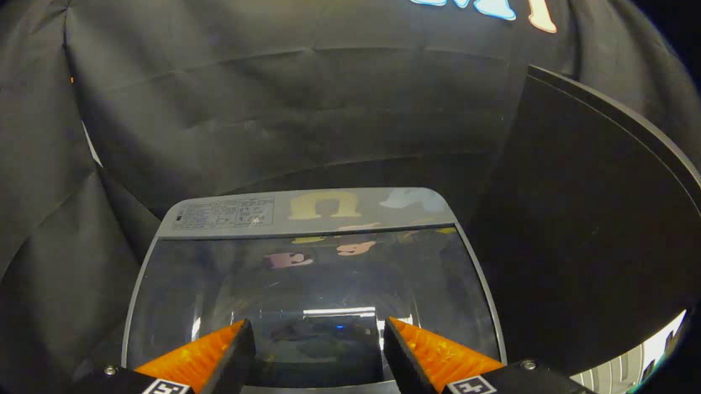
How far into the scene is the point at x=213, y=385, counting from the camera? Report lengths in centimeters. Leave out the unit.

7.0

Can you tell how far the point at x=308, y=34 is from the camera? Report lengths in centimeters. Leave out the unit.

55.8

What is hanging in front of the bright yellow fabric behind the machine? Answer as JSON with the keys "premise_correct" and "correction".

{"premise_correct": false, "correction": "The fabric behind the machine is black, not bright yellow."}

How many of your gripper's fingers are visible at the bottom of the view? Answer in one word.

Two

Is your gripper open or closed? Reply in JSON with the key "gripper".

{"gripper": "open"}

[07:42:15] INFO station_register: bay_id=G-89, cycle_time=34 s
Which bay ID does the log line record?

Bay G-89

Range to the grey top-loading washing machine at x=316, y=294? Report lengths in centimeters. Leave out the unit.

25.2

